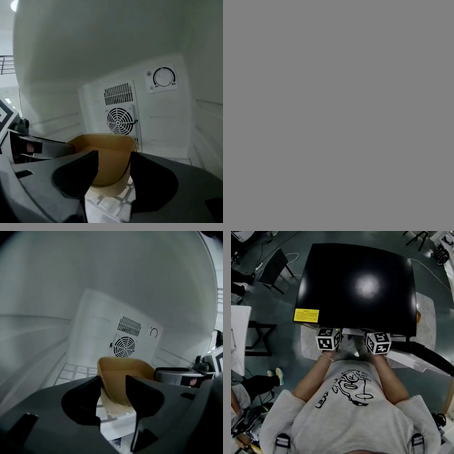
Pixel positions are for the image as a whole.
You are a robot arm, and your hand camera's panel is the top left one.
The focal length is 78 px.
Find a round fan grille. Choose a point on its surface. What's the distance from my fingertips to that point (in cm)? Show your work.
Where the fingertips would meet: at (108, 150), depth ≈ 10.7 cm
Round fan grille: at (121, 118), depth ≈ 20.1 cm
Forward = object depth - fingertip depth = 20.1 - 10.7 = 9.4 cm
Right of the fingertips ≈ 2.8 cm
Down from the fingertips ≈ -3.9 cm
Distance = √(forward² + right² + down²) = √(9.4² + 2.8² + (-3.9)²) = 10.6 cm
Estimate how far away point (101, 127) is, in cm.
26.9
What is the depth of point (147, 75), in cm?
15.4
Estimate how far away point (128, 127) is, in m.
0.20
